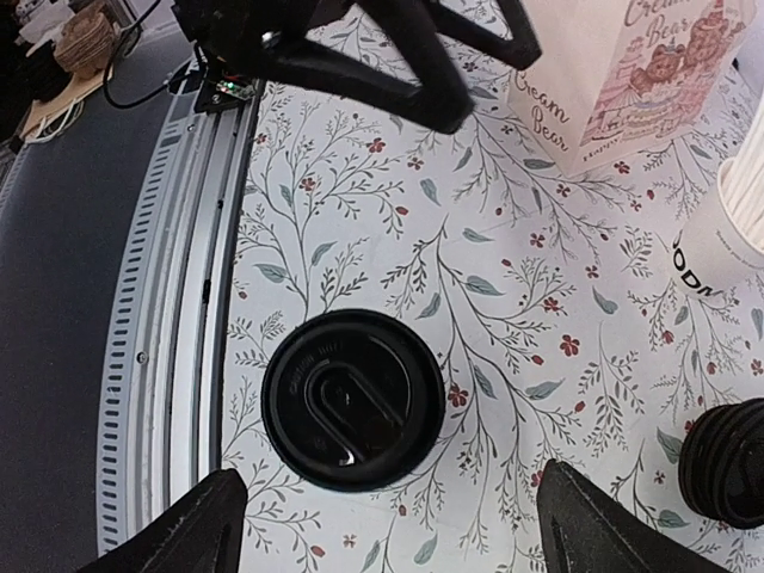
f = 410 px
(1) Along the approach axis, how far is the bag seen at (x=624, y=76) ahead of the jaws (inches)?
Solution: In the gripper's forward direction, the gap from the tips to the bag seen at (x=624, y=76) measures 8.8 in.
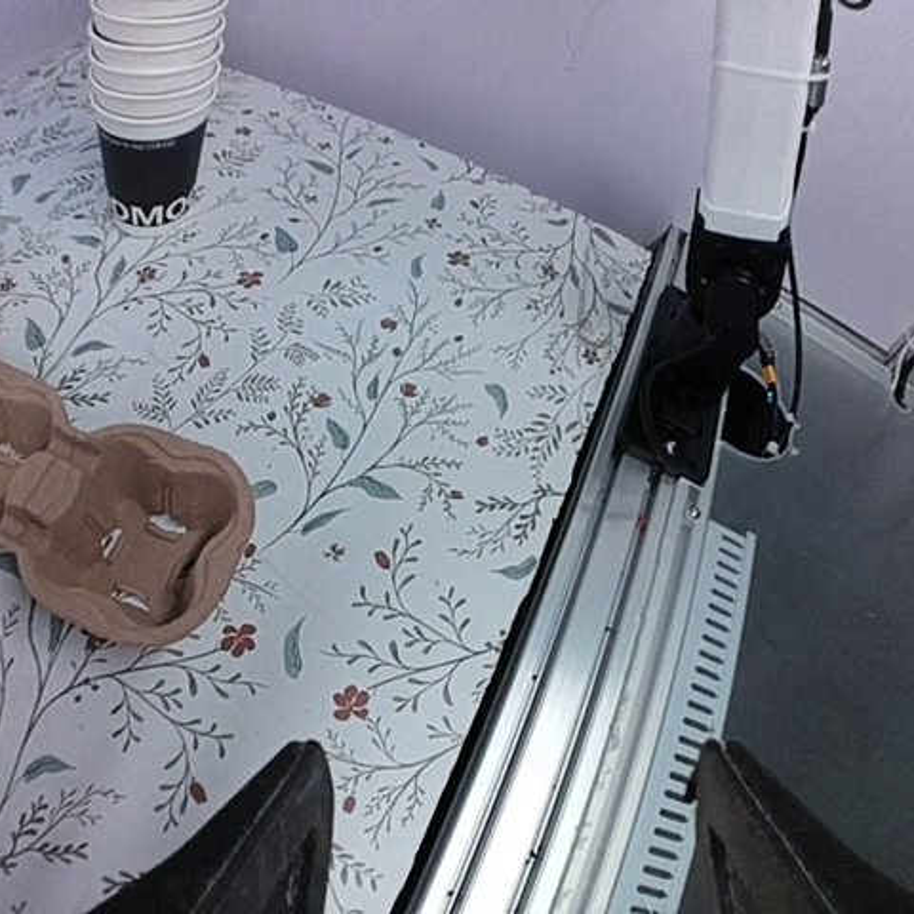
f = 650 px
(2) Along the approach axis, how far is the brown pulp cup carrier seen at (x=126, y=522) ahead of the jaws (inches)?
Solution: In the gripper's forward direction, the gap from the tips to the brown pulp cup carrier seen at (x=126, y=522) measures 7.4 in.
